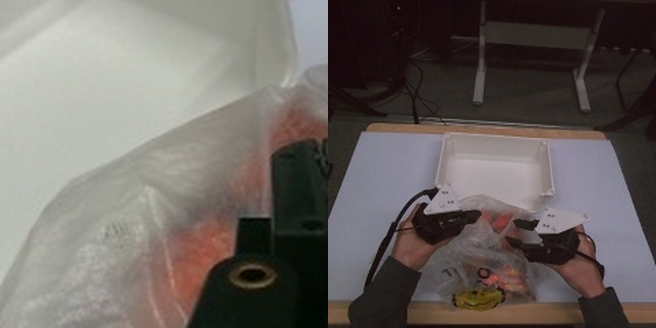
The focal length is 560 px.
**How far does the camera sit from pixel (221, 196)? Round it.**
0.21 m

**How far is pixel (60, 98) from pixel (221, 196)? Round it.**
0.17 m

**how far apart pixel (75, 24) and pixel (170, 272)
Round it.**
0.24 m

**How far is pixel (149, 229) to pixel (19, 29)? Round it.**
0.24 m

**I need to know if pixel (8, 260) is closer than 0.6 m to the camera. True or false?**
True

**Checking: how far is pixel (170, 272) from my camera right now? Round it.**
0.20 m

